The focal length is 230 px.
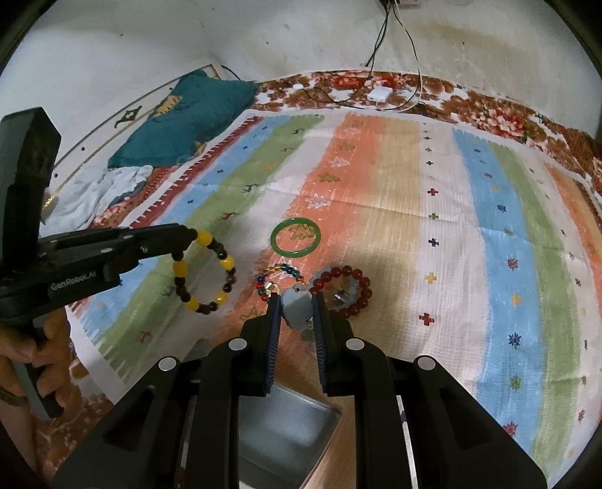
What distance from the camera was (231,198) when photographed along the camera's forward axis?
42.9cm

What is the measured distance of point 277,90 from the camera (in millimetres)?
826

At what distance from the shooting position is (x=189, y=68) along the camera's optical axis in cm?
79.3

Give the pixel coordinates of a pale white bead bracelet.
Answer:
[297, 310]

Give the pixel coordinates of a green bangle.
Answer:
(296, 237)

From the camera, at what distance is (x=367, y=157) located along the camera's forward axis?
44.7 centimetres

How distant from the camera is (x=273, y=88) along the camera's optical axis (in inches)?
33.26

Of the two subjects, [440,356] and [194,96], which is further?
[194,96]

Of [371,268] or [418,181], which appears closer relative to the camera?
[371,268]

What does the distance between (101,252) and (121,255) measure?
0.01 meters

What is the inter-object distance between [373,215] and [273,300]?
0.882 feet

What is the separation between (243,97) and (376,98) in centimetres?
51.8

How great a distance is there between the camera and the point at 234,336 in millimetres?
252

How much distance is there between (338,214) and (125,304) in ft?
1.26

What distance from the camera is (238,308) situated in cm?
27.6

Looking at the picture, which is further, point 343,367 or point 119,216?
point 119,216

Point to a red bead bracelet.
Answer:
(350, 295)

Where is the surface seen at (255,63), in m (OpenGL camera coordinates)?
(-0.229, 0.932, -0.891)

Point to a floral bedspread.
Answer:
(489, 109)

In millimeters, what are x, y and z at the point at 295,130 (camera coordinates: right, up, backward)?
(-12, 319, -582)

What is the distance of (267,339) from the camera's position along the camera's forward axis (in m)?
0.08

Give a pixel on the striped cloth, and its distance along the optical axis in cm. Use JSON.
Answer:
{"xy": [414, 211], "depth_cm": 33.0}

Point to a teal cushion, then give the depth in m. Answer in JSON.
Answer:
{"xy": [188, 117], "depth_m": 0.638}
